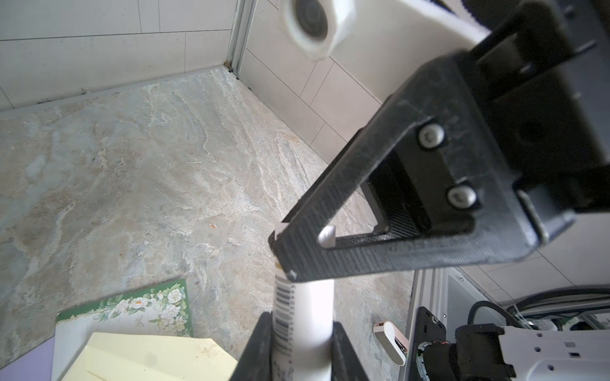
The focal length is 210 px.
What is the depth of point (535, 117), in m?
0.06
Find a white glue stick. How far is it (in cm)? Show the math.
Pixel: (301, 361)
Edge pixels: (272, 321), (332, 323)
Span in the image = √((332 - 272)² + (323 - 321)²) = 60 px
Physical span ≈ 2.3 cm
Distance from the camera = focal length · physical span / span in the image = 210 · 2.3 / 60 = 8.0 cm
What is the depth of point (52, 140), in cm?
31.4
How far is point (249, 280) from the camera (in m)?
0.34
